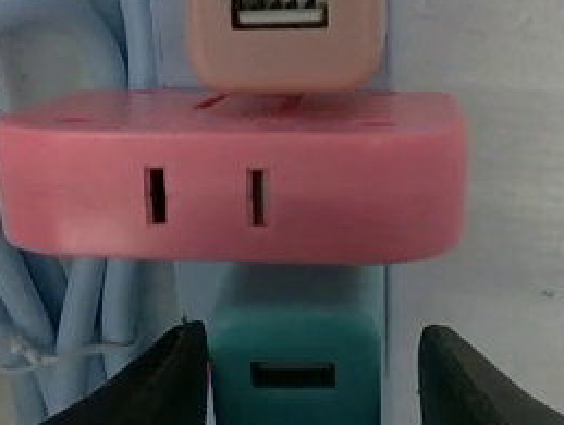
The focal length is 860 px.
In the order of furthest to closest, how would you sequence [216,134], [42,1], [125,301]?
1. [125,301]
2. [42,1]
3. [216,134]

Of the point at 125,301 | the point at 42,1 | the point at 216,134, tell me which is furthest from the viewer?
the point at 125,301

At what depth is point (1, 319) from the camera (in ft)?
0.60

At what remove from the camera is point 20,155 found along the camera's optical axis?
11.0 centimetres

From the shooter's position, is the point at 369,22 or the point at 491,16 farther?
the point at 491,16

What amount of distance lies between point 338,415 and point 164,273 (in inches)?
3.13

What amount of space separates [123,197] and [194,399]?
3.8 centimetres

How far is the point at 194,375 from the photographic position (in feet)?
0.43

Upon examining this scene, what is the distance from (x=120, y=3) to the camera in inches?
6.67

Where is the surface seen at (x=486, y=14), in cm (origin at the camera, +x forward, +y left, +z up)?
(17.4, -4.2, 4.0)

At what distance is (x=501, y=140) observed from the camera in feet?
0.60

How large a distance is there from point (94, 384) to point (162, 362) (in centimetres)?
7.4

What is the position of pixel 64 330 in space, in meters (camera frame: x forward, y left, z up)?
(0.184, 0.046, -0.025)

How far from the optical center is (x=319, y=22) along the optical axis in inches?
4.29

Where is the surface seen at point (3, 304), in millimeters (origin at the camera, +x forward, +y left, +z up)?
(183, 59, -19)

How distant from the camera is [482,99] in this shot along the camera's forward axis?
179mm

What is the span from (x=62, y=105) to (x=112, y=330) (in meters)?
0.07

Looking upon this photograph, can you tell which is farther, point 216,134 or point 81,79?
point 81,79

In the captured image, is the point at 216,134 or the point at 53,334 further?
the point at 53,334

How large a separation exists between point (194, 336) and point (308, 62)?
1.99 inches

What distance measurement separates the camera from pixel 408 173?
0.10m

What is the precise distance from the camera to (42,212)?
0.363 ft

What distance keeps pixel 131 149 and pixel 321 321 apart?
1.51 inches
